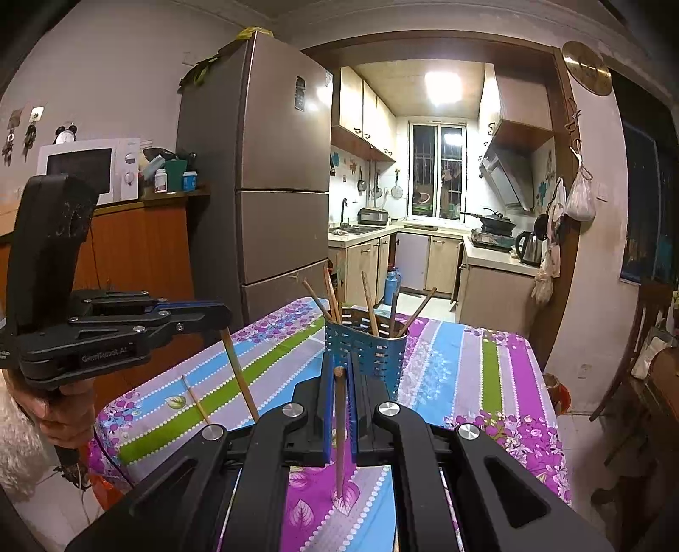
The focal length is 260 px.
(1) From this vantage point, how far off is the spot at (488, 269)? [m]
Solution: 1.370 m
(2) In this picture, how far from the camera is the spot at (440, 181)? [m]
Solution: 3.126 m
(3) Checking: how far is the spot at (361, 324) from my camera right now? [m]
Solution: 0.485 m
(4) I want to know how far the spot at (286, 247) is from the camera. [m]
Solution: 1.083 m
(5) Report the depth value at the spot at (496, 429). [m]
Solution: 0.330 m
(6) Work out how far the loose chopstick located at (196, 400) is from the camera's viewpoint. [m]
Solution: 0.400 m
(7) Find the difference in distance from the camera, the spot at (321, 119) versus the spot at (289, 342). [m]
Solution: 0.458 m
(8) Give an estimate of the distance between the loose chopstick located at (196, 400) and the spot at (286, 247). [m]
Solution: 0.784 m
